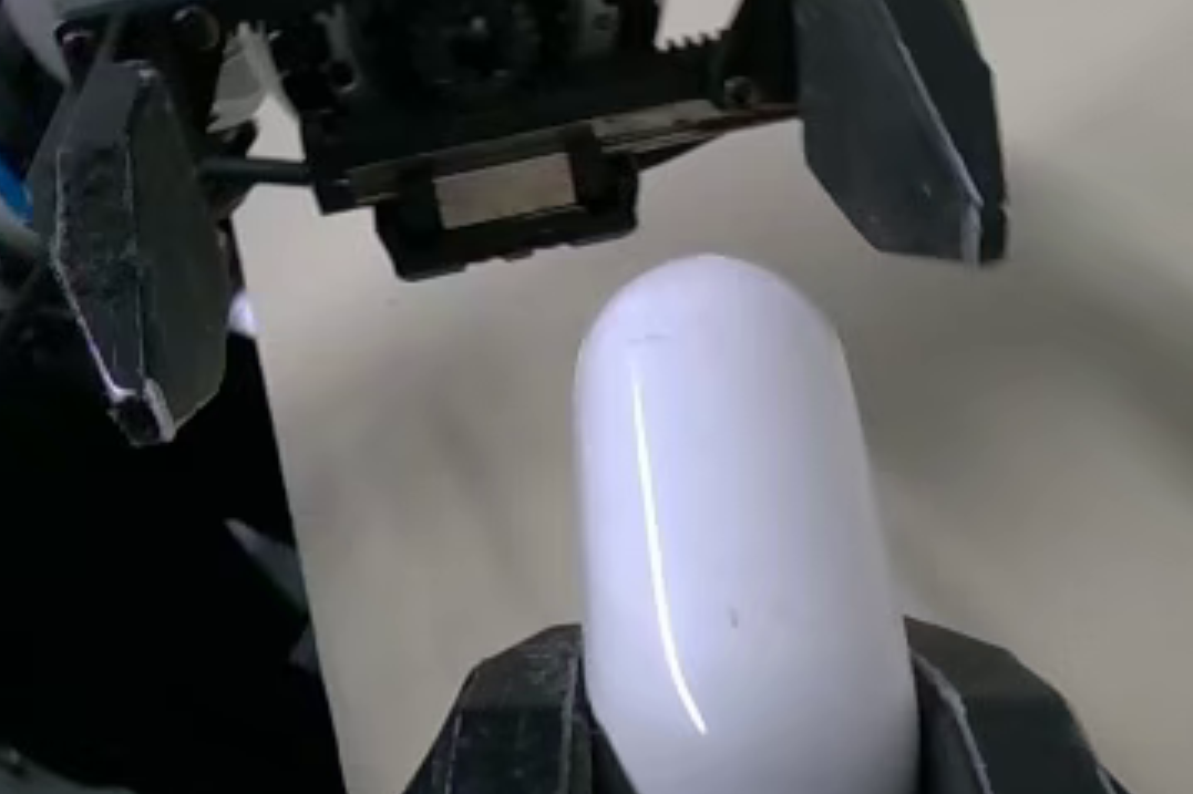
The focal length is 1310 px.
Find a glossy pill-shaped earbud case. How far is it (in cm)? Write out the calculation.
Location: (739, 629)
Endpoints: (585, 662), (902, 622)
Size in pixels = sqrt((902 - 585)**2 + (662 - 622)**2) = 320 px
Real size ~ 1.9 cm
Depth = focal length * real size / size in pixels = 1310 * 1.9 / 320 = 7.8 cm
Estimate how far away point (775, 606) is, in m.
0.076
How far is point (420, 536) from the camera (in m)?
0.338
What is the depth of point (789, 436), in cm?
8.4
